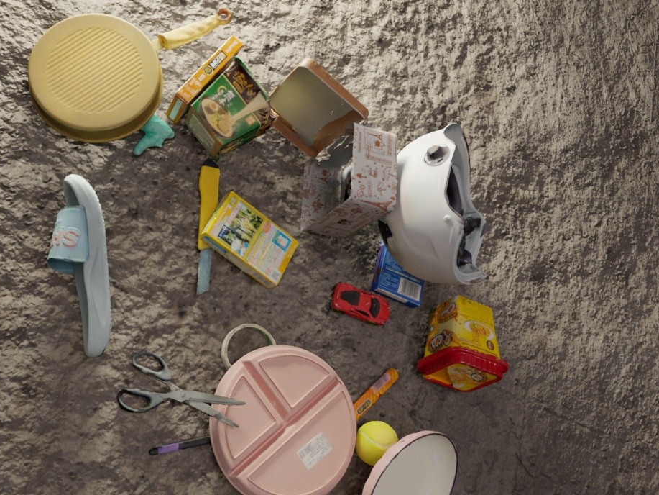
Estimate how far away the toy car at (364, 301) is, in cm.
106.9
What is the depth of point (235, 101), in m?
0.978
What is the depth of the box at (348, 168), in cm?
103.7
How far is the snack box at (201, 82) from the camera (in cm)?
104.7
